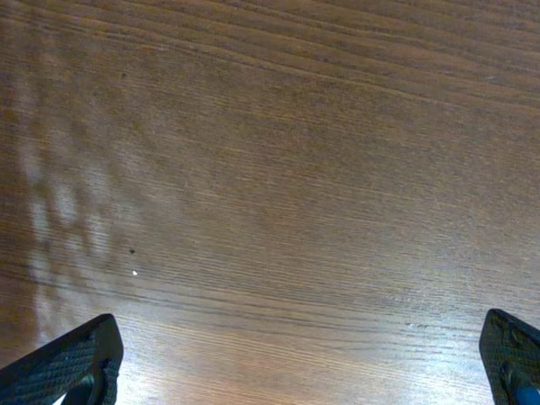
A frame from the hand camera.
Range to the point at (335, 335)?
Around 24.1 cm.
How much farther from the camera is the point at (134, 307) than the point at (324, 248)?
Around 3.8 cm.
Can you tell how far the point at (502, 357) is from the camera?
Around 8.1 cm.
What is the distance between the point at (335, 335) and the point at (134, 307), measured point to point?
Around 13.8 cm.
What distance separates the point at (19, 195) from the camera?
Around 23.6 cm.
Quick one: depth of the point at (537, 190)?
Around 18.6 cm.
